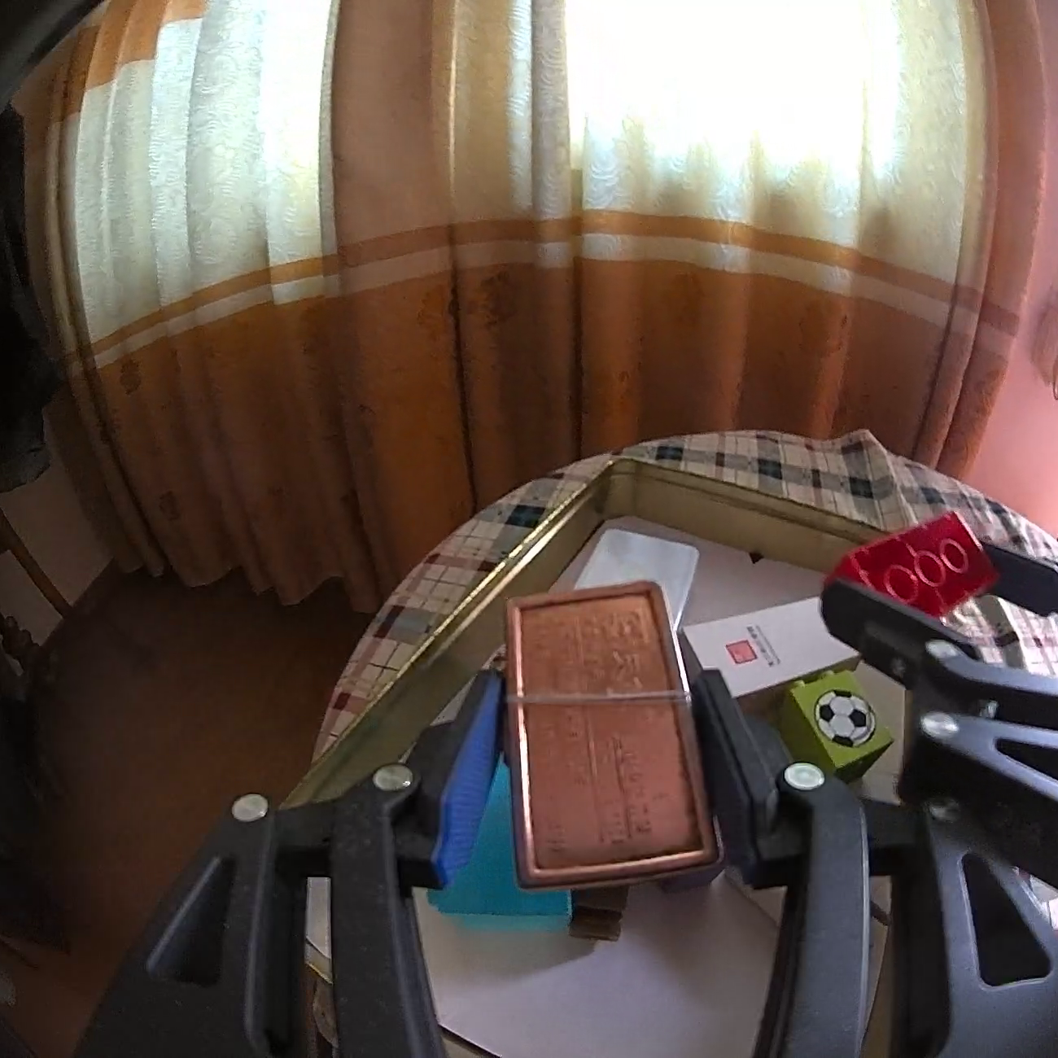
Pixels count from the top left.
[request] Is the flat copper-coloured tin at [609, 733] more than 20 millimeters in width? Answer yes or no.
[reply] yes
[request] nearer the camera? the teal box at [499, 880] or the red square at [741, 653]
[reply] the teal box
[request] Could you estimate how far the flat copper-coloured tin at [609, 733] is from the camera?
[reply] 103 millimeters
